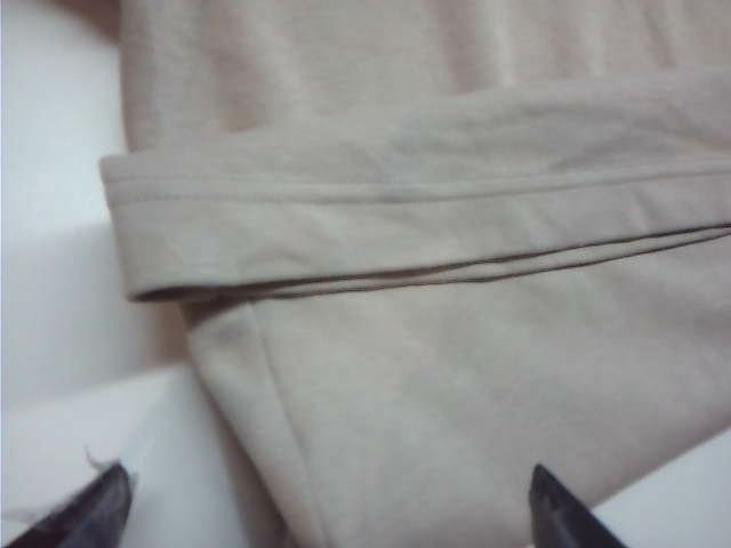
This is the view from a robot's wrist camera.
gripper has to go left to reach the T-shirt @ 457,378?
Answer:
No
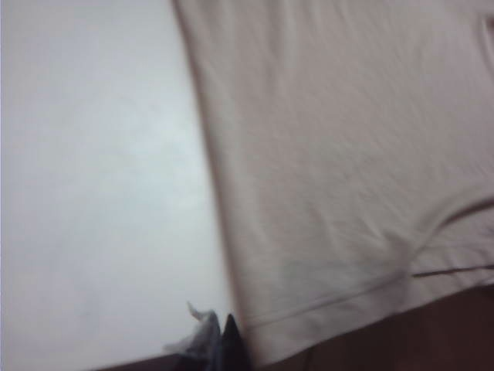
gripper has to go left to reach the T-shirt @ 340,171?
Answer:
No
